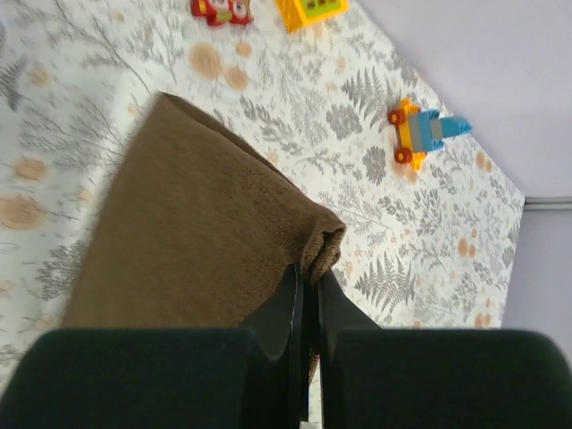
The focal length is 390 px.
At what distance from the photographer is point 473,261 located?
79.9 centimetres

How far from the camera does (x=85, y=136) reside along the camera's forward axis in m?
0.375

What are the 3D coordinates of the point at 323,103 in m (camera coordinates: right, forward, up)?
(0.054, 0.548, 0.159)

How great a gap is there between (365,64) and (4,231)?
1.678ft

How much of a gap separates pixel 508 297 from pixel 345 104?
701 mm

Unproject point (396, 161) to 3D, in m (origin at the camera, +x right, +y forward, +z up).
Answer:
(0.189, 0.643, 0.091)

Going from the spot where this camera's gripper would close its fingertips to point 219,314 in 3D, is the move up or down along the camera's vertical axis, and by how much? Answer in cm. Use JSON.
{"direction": "down", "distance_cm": 2.3}

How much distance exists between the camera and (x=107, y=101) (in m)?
0.387

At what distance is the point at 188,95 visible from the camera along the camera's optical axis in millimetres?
433

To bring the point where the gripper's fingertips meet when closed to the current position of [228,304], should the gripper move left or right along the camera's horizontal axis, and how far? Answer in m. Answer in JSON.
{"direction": "left", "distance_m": 0.035}

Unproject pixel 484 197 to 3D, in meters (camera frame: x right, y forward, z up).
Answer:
(0.447, 0.827, 0.037)

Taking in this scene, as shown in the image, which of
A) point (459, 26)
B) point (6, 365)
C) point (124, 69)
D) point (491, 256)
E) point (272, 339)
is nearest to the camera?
point (272, 339)

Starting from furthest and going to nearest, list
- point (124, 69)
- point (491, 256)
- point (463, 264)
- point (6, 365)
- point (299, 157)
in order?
point (491, 256) → point (463, 264) → point (299, 157) → point (124, 69) → point (6, 365)

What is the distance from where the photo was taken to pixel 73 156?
1.215ft

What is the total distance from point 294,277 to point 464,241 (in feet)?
2.466

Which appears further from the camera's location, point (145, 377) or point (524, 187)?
point (524, 187)

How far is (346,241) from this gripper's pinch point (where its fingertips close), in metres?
0.434

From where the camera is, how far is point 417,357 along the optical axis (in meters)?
0.031

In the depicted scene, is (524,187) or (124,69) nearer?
(124,69)

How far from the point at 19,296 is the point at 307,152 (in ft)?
1.164

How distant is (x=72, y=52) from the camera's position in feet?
1.215

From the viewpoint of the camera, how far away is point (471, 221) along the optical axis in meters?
0.792

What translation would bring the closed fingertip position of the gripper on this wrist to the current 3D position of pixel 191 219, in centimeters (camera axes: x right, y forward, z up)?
(-5.5, 3.8, 1.8)

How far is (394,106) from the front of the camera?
0.641m

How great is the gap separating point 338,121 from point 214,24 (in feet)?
0.700

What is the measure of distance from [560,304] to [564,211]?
9.46 inches

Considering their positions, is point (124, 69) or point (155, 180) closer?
point (155, 180)
